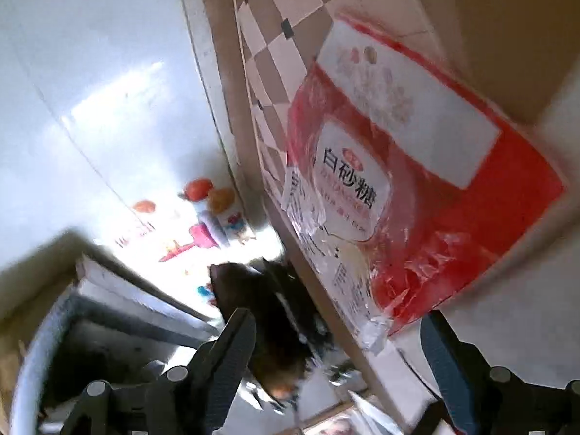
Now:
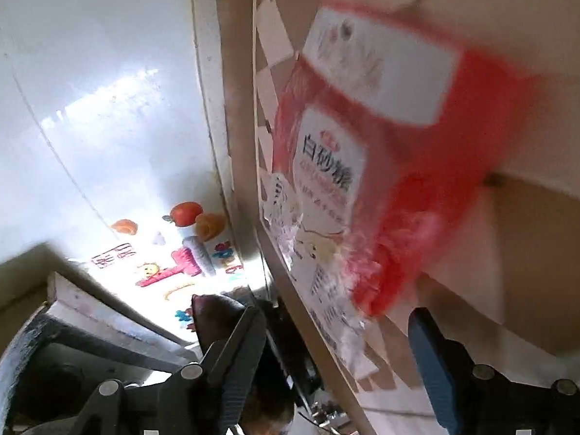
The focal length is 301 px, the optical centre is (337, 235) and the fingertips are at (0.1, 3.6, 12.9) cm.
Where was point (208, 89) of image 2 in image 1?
[207, 77]
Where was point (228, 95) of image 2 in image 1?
[224, 79]
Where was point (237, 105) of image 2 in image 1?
[232, 87]
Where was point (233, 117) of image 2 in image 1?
[231, 99]
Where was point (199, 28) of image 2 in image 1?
[192, 26]
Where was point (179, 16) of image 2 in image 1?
[173, 16]
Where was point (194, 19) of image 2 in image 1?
[186, 18]
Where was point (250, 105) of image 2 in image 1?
[244, 87]
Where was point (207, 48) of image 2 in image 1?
[202, 44]
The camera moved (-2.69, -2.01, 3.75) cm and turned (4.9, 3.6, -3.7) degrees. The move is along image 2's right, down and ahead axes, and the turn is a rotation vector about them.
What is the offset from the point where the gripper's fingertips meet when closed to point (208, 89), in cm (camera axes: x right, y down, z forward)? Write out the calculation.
Same point in image 1: (207, 77)
Lens distortion: too large to triangulate
Estimated depth ≈ 26.0 cm
Right of the camera ≈ -13.2 cm
Down from the camera ≈ -15.0 cm
From the fingertips = (right, down, depth) - fingertips = (-13.2, -15.0, 26.0) - (0.1, 3.6, 12.9) = (-13.3, -18.6, 13.1) cm
Between the fingers? no
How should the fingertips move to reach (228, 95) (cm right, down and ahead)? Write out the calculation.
Same point in image 1: (224, 79)
Lens distortion: too large to triangulate
Estimated depth ≈ 26.4 cm
Right of the camera ≈ -11.0 cm
Down from the camera ≈ -14.1 cm
From the fingertips = (right, down, depth) - fingertips = (-11.0, -14.1, 26.4) - (0.1, 3.6, 12.9) = (-11.1, -17.7, 13.5) cm
Between the fingers? no
